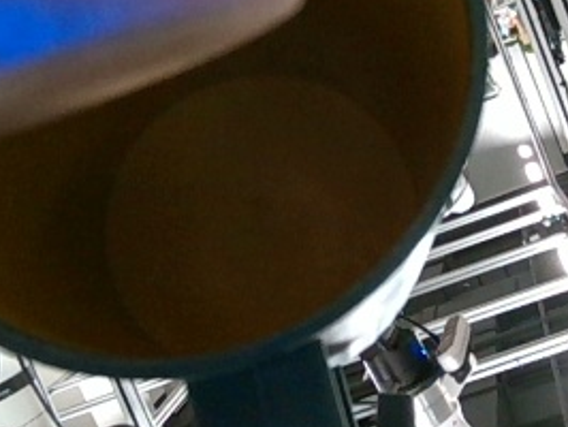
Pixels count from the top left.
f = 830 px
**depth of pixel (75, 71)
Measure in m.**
Approximately 0.080 m

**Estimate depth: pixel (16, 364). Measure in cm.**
Approximately 116.0 cm

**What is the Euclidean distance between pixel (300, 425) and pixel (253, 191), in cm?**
Approximately 7.8 cm

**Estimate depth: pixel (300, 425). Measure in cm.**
Approximately 10.7 cm

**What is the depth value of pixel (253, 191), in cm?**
Approximately 17.8 cm

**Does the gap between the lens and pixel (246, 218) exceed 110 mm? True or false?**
True

